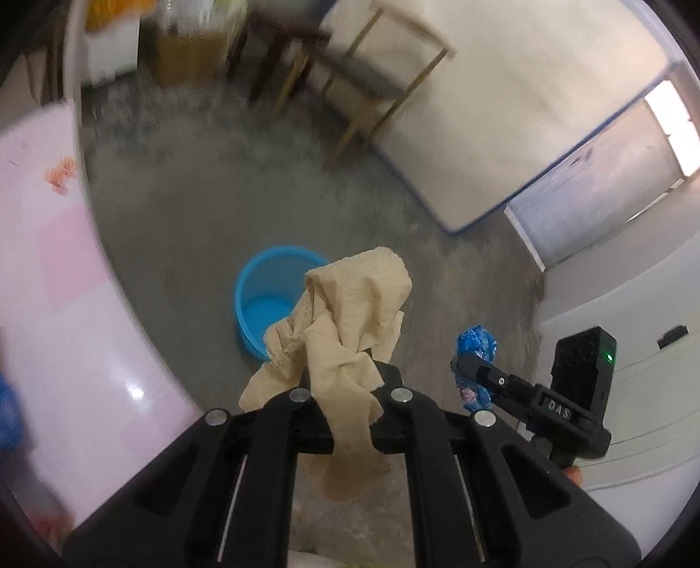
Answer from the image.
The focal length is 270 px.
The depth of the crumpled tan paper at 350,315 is 4.5 inches.
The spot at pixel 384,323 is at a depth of 4.7 inches.
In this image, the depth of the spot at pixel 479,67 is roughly 31.9 inches.
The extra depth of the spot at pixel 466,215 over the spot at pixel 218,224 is 20.4 inches.
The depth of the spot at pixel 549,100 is 28.5 inches.
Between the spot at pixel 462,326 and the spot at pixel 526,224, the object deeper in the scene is the spot at pixel 526,224.
